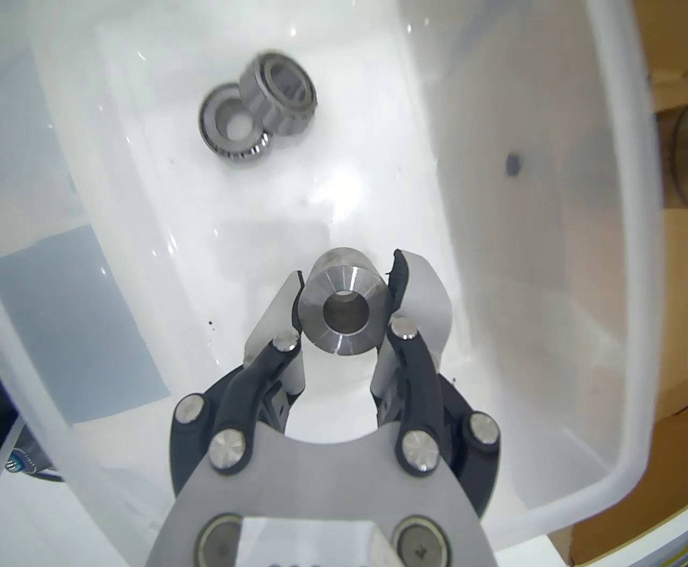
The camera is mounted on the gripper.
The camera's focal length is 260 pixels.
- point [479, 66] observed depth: 98 millimeters
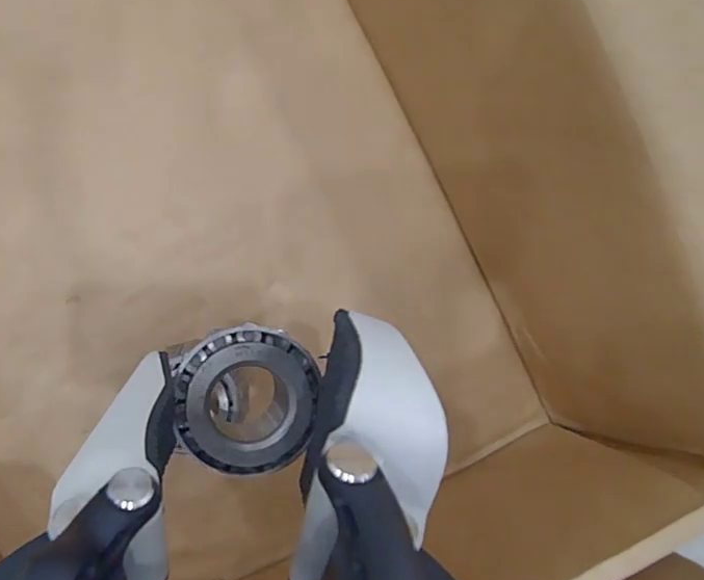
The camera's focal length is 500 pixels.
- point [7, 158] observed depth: 146 millimeters
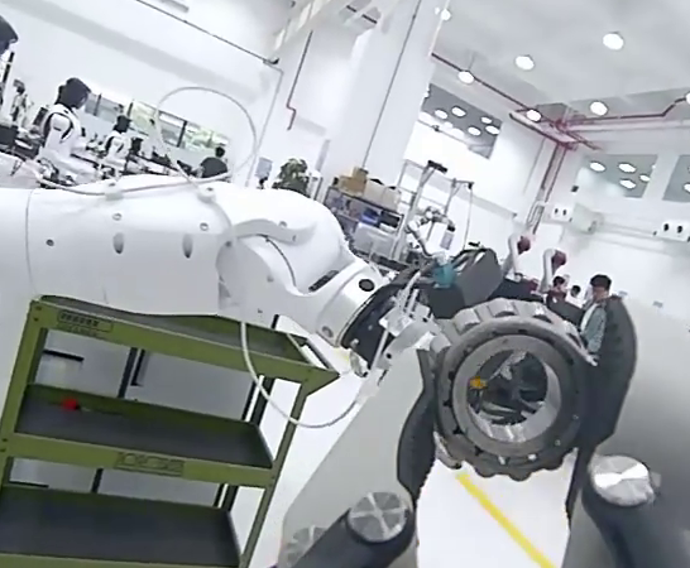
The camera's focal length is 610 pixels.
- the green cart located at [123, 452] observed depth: 1539 millimeters
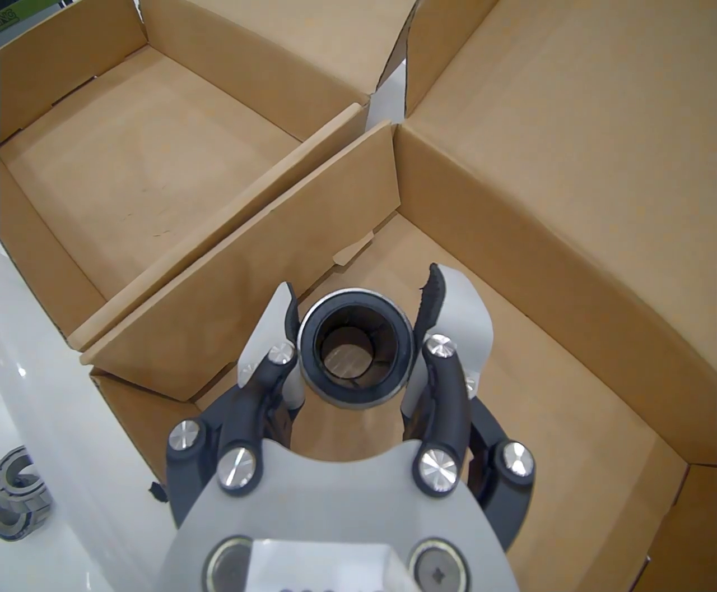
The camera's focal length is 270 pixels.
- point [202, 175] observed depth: 221 millimeters
